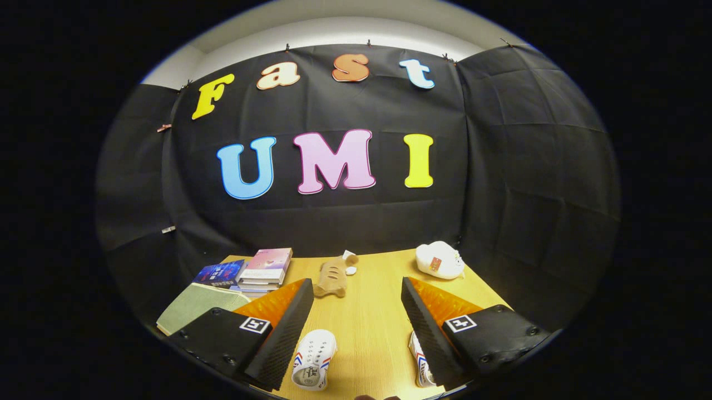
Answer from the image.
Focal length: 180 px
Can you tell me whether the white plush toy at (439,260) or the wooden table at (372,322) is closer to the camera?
wooden table
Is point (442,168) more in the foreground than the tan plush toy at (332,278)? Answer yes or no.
no
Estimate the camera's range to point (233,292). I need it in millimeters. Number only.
314
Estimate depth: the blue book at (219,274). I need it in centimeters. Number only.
53.0
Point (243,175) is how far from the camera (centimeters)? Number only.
73.9
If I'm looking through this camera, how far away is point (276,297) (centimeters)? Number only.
10.2
